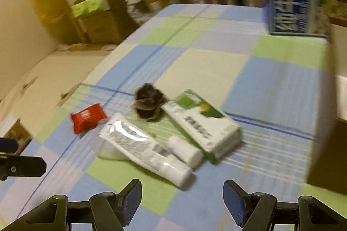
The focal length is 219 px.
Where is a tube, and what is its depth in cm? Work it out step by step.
Position in the image: (148, 149)
Opposite edges: (138, 164), (155, 140)
Span in the image = sqrt((155 - 138)^2 + (164 - 140)^2) = 29 px
Real span: about 3.9 cm
Distance = focal length * real span / span in the image = 219 * 3.9 / 29 = 29.5 cm
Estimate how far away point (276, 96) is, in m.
0.328
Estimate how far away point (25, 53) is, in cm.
119.5
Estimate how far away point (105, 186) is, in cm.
28.8
